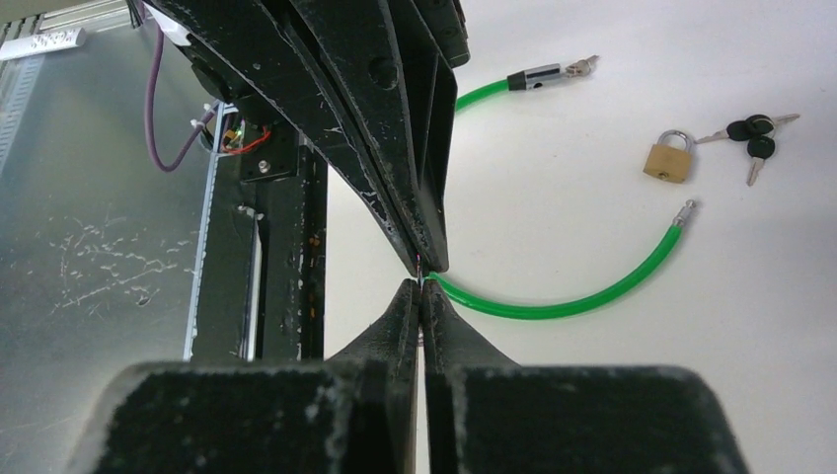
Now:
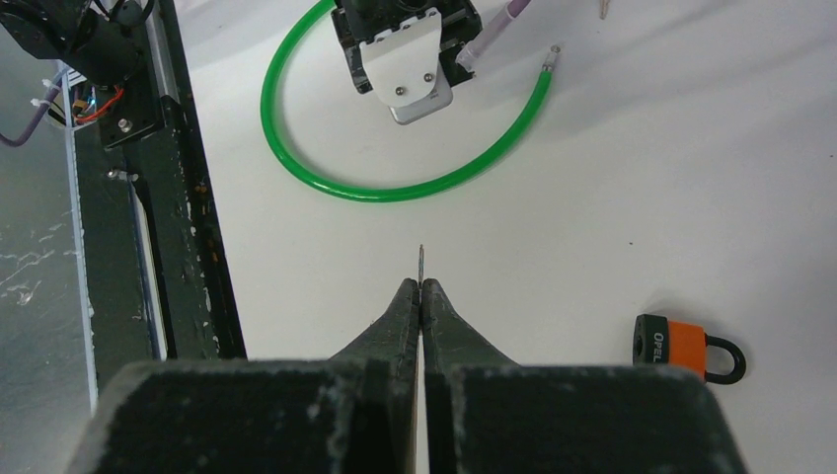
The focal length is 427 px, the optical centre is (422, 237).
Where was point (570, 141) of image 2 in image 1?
[687, 306]
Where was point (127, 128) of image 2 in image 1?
[265, 170]
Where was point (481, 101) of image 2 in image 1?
[603, 236]
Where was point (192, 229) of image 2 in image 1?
[300, 282]
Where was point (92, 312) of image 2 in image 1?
[195, 333]
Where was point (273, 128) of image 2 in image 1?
hidden
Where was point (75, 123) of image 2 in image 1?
[221, 150]
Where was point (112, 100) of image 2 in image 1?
[258, 140]
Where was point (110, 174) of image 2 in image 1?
[239, 207]
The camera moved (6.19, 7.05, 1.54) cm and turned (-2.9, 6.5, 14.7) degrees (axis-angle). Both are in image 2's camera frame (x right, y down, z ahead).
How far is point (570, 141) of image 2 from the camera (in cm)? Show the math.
Same point in image 1: (687, 306)
Lens distortion: small
With the camera's turn undone = (687, 306) rotated by (2.9, -6.5, -14.7) degrees = (629, 222)
Shift in y = 222 − 141 = 81 px
Pixels from centre = 222 − 237 = -15 px
Depth = (focal length × move down − pixels from centre × move ahead) ÷ shift = (427 × 7.05 − (-15) × 1.54) ÷ 81 = (3010.35 − (-23.1)) ÷ 81 = 3033.45 ÷ 81 = 37.4 cm
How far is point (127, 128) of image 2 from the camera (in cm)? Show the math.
Same point in image 1: (265, 170)
Lens distortion: small
With the camera's turn undone = (265, 170) rotated by (2.9, -6.5, -14.7) degrees = (191, 195)
Shift in y = 195 − 128 = 67 px
Pixels from centre = 195 − 237 = -42 px
Depth = (focal length × move down − pixels from centre × move ahead) ÷ shift = (427 × 7.05 − (-42) × 1.54) ÷ 67 = (3010.35 − (-64.68)) ÷ 67 = 3075.03 ÷ 67 = 45.9 cm
